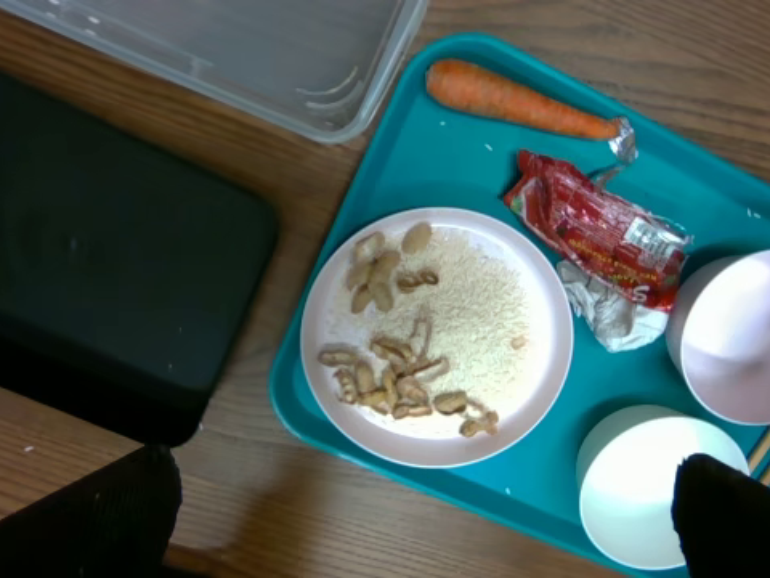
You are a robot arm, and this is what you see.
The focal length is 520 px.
1. From the camera's perspective, if the gripper moves sideways to knock the red wrapper aside, is the gripper side farthest from the red wrapper its left or right? Format: JSON
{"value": "left"}
2. To protect a centred gripper from the red wrapper, on which side should a bumper pad go, left or right? Format: JSON
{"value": "right"}
3. Which side edge, right or left, could the small white bowl at pixel (636, 450) reach only after the longer sideways trip? Format: JSON
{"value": "left"}
4. If the image were flipped top to bottom before planning, on which side, right or left, would the small white bowl at pixel (636, 450) appear? Format: JSON
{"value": "right"}
5. Rotating the picture 90 degrees counterclockwise, which would sit farther right, the carrot or the red wrapper? Format: JSON
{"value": "the red wrapper"}
